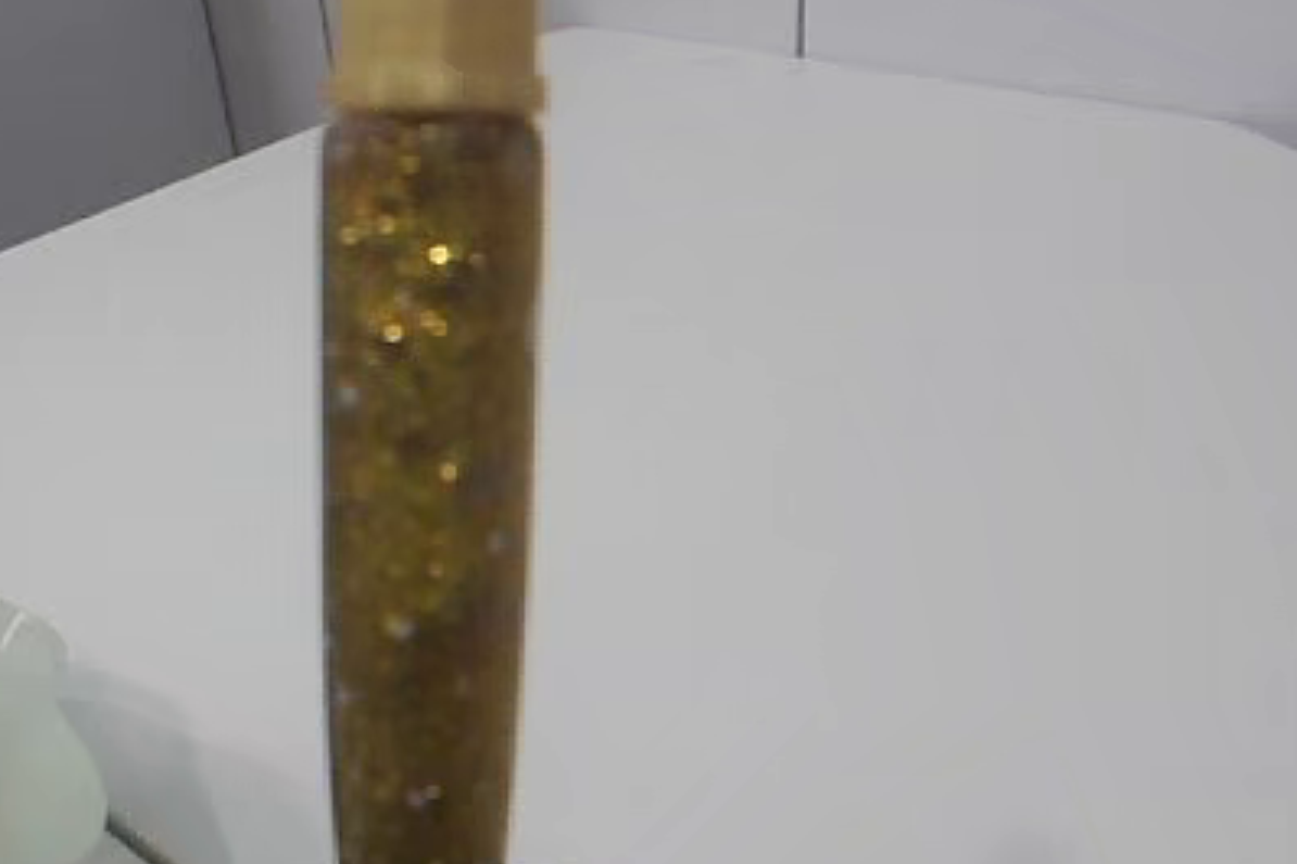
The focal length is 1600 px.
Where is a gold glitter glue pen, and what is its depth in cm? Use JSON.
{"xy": [431, 233], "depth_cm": 9.3}
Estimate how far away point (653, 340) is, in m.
0.60
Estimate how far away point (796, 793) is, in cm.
38.8
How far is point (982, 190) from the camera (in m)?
0.68
